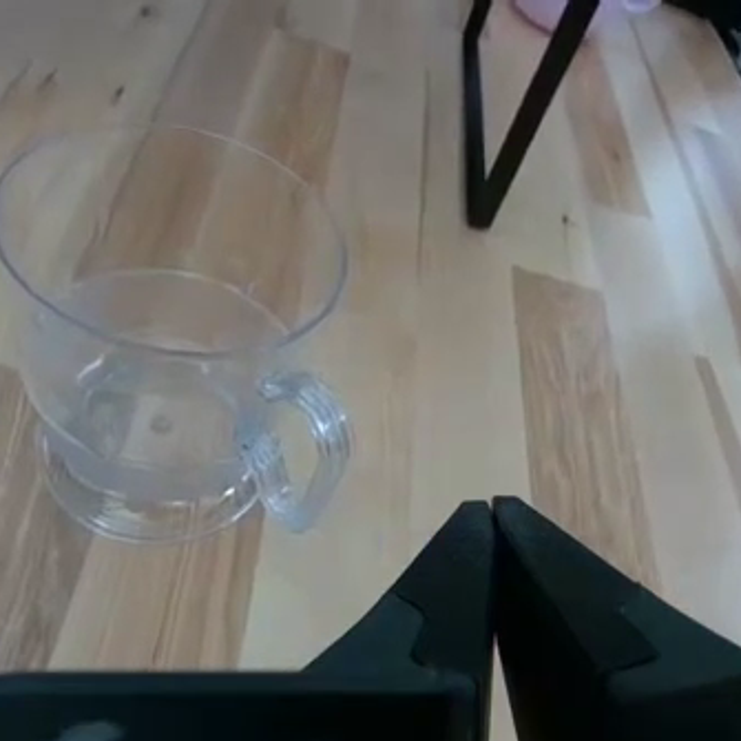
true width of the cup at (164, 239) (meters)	0.097
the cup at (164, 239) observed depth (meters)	0.264
